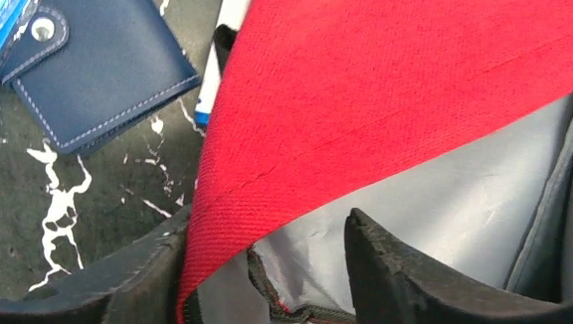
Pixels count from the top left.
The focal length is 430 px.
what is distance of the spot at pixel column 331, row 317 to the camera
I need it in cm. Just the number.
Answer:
25.9
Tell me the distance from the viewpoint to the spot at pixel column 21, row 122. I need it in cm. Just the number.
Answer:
20.8
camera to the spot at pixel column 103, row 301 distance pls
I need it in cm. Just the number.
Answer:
6.8
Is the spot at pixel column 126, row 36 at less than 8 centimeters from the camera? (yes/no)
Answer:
no
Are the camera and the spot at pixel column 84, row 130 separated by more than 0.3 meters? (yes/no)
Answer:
no
